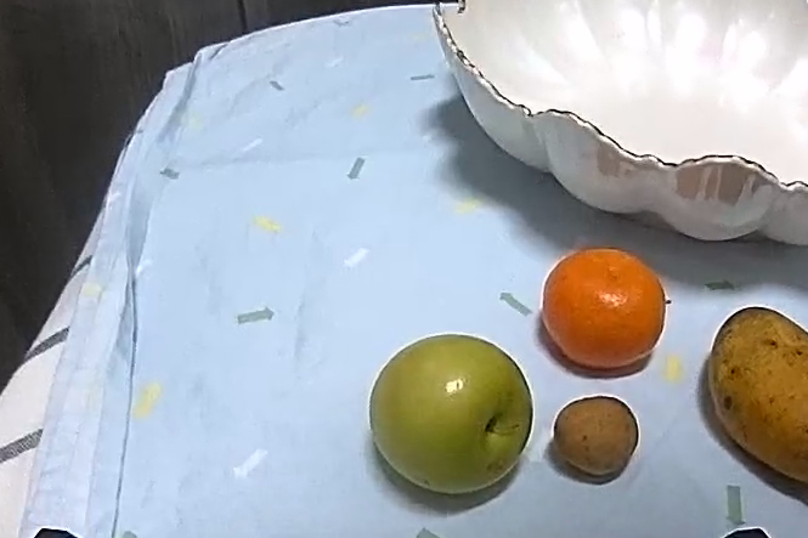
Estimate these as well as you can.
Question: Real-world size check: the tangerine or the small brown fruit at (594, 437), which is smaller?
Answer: The small brown fruit

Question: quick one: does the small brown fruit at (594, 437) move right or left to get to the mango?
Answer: Right

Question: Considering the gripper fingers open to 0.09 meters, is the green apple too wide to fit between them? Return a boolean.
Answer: False

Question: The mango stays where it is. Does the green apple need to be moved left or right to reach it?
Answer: Right

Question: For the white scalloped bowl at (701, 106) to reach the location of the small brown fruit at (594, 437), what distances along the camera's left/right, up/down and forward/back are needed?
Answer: 0.120 meters to the left; 0.164 meters down; 0.185 meters back

